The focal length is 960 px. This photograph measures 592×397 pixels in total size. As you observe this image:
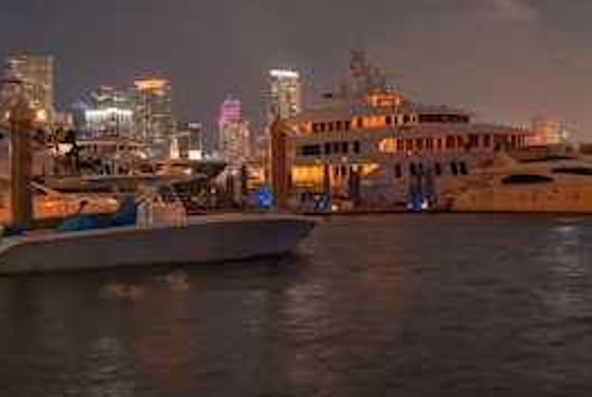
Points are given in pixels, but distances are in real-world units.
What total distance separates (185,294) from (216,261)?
8.41 m

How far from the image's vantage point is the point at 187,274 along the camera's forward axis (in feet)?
104

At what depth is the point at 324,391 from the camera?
43.8 feet

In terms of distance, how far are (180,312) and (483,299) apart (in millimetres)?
7553

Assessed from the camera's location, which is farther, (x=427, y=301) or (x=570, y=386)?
(x=427, y=301)

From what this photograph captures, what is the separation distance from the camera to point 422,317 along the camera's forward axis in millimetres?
21006

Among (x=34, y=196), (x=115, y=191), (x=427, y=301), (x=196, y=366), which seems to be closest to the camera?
(x=196, y=366)

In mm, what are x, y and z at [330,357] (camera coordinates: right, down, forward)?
(603, 2674, 16221)

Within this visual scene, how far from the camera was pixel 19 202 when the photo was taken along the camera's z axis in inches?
1467

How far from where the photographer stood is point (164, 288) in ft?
90.5

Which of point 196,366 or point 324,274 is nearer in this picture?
point 196,366

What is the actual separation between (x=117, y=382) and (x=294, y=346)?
12.7 ft

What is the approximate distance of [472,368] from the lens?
47.9ft

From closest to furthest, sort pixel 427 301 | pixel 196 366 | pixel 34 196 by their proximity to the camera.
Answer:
pixel 196 366 → pixel 427 301 → pixel 34 196

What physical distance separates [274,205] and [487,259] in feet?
79.1

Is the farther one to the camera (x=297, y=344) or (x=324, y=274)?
(x=324, y=274)

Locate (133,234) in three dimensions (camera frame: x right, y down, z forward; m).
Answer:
(-5.09, 1.14, 31.74)

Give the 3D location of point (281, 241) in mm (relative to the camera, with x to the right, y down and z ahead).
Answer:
(-497, 1632, 37145)

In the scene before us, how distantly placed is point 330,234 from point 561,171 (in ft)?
83.6

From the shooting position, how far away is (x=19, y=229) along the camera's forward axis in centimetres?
3310

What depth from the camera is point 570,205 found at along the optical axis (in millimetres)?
75532

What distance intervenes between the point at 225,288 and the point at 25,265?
25.4ft

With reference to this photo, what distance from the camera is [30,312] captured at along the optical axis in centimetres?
2303
